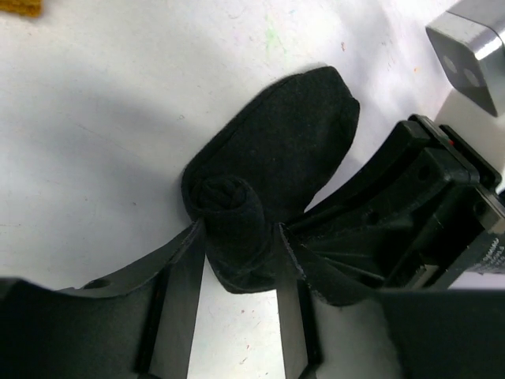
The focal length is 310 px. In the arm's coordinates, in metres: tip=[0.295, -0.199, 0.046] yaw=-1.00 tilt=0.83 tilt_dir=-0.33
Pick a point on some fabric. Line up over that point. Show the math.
Fabric: pixel (255, 178)
Where the gripper would land: (224, 219)
Offset right in the picture ≈ 0.035 m
Offset up in the picture ≈ 0.010 m
Picture right, in the arm's axes = (cos(yaw), sin(yaw)) = (cos(-1.00), sin(-1.00)) = (0.540, -0.841)
Picture up, in the arm's axes = (-sin(yaw), cos(yaw)) = (0.841, 0.540)
Move = offset right × picture right + offset up × picture up = 0.035 × (0.540, -0.841) + 0.010 × (0.841, 0.540) = (0.027, -0.024) m
Target = tip + move = (0.295, -0.199) + (0.027, -0.024) = (0.322, -0.223) m
Distance to move = √(0.027² + (-0.024)²) = 0.036 m
Lined up before the move (within 0.02 m)? 0.036 ≥ 0.02, so no
